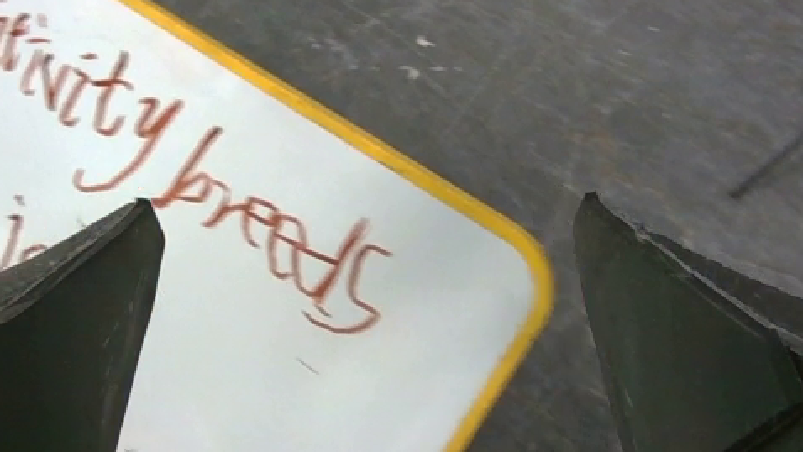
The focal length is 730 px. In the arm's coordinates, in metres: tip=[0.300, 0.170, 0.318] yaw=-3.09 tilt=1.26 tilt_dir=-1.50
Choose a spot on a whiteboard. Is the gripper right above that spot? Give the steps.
Whiteboard: at (356, 288)
Spot straight below the gripper: (403, 311)
Gap right in the image ≈ -0.018 m
Gap up in the image ≈ 0.010 m
Image right, in the arm's axes = (cos(yaw), sin(yaw)) = (cos(-3.09), sin(-3.09)) = (-0.999, -0.052)
Image up, in the arm's axes = (-sin(yaw), cos(yaw)) = (0.052, -0.999)
Move = gap right · image right + gap up · image up = -0.018 · (-0.999, -0.052) + 0.010 · (0.052, -0.999) = (0.019, -0.009) m
Goal = tip + move = (0.300, 0.170) + (0.019, -0.009) = (0.319, 0.161) m
Length of the move = √(0.019² + (-0.009)²) = 0.021 m
Lined up (within 0.02 m)? 0.021 ≥ 0.02, so no
